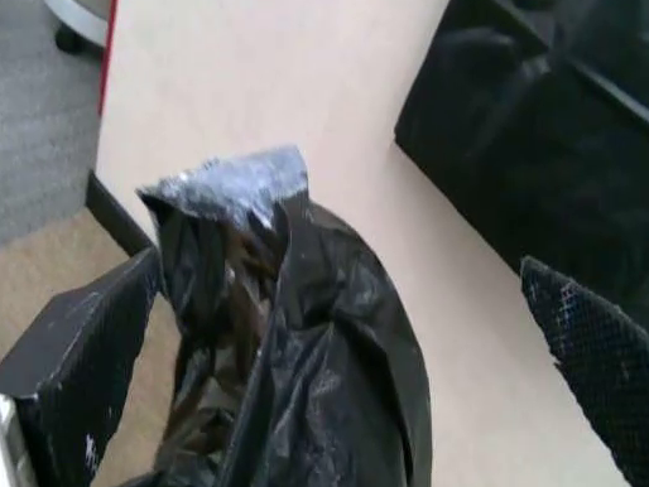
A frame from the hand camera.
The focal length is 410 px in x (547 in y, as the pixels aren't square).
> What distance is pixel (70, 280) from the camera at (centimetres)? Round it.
61 centimetres.
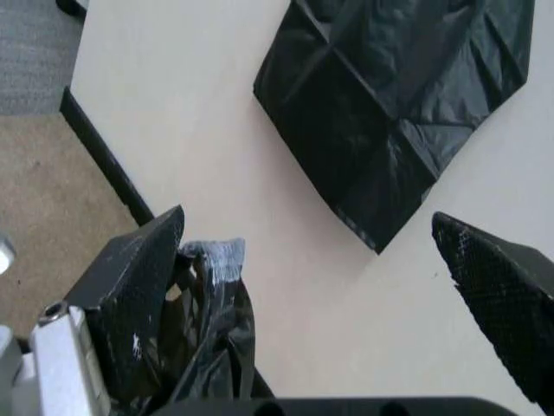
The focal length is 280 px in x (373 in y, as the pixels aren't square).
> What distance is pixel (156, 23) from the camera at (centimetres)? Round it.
55 centimetres.
